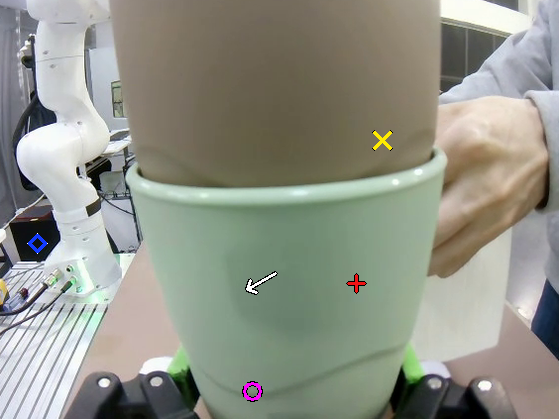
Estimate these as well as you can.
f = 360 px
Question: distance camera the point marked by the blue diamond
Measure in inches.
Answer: 77.4

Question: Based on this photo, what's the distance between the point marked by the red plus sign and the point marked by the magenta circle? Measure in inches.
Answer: 1.6

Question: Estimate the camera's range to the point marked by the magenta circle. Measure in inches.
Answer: 3.2

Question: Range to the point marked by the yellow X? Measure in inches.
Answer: 2.5

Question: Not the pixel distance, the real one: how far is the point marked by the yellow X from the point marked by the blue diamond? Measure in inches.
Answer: 99.0

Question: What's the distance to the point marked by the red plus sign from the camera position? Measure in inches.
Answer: 2.7

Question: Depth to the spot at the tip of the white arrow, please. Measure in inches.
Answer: 2.7

